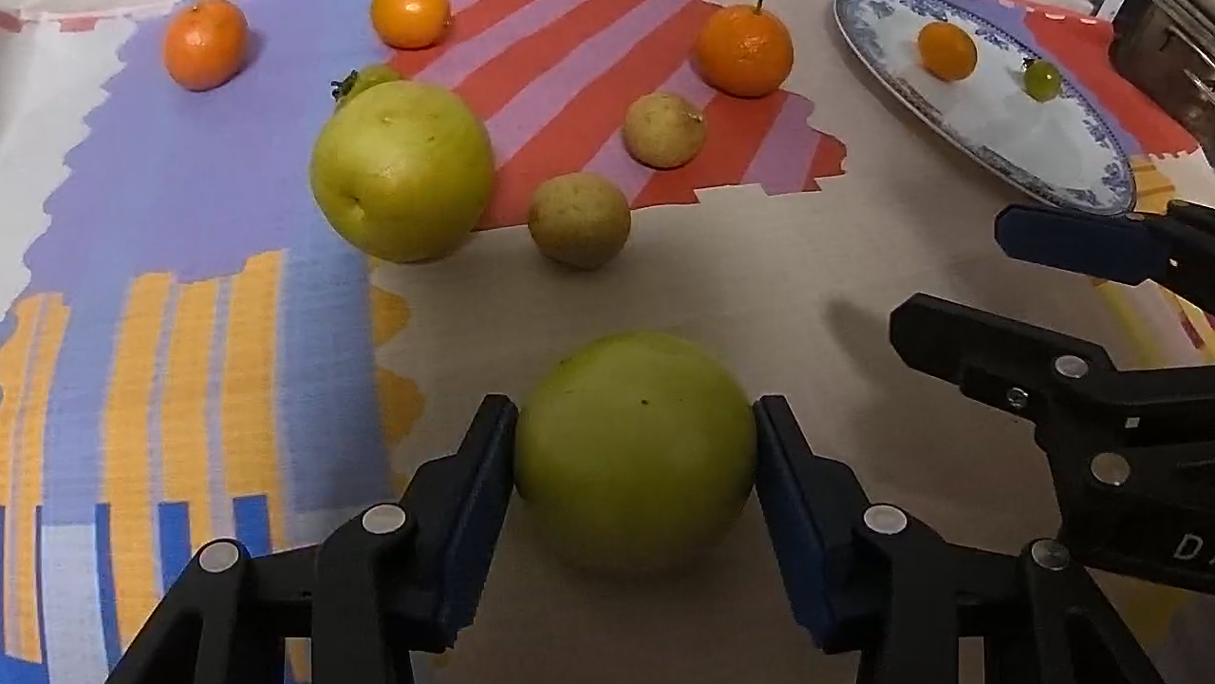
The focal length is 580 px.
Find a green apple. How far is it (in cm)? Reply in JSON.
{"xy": [636, 452], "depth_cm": 8.6}
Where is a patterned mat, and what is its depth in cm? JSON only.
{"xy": [166, 376], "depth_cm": 11.8}
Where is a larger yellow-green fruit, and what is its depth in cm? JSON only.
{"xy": [401, 172], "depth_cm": 12.8}
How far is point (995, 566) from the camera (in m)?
0.062
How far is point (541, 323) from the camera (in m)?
0.152
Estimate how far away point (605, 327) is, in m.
0.155
